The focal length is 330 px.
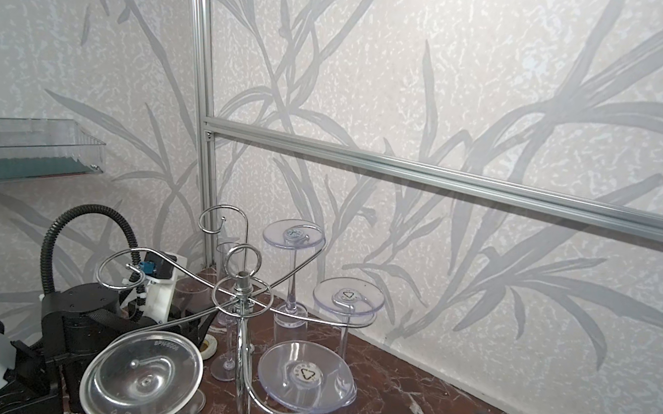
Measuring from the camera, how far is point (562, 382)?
59.4cm

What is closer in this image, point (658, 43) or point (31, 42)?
point (658, 43)

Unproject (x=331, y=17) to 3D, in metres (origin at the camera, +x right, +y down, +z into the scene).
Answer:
(0.000, -0.349, 0.698)

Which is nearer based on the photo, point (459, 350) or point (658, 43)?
point (658, 43)

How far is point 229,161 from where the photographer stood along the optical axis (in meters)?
0.935

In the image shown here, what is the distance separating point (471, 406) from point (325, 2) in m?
0.795

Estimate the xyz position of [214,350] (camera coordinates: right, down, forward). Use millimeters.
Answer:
(-243, 281, 672)

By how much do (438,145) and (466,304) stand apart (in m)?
0.303

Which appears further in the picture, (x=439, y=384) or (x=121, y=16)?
(x=121, y=16)

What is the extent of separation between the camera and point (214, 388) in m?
0.594

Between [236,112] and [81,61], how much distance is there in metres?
0.322

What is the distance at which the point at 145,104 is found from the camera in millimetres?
801

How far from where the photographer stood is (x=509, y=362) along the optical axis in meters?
0.637

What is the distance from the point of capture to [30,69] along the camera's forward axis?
2.031 ft

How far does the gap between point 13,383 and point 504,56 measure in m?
0.744

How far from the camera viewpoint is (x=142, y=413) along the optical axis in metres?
0.192

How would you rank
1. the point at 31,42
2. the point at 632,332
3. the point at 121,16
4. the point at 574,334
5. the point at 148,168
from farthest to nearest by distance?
1. the point at 148,168
2. the point at 121,16
3. the point at 31,42
4. the point at 574,334
5. the point at 632,332

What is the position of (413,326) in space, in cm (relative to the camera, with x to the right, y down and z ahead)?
(18.3, 25.5, 73.5)

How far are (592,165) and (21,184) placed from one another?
0.995m

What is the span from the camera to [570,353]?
0.579m

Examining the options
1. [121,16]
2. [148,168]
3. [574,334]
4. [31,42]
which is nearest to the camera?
[574,334]

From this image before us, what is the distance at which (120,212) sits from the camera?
0.801 m

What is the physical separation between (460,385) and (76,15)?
1.010 m
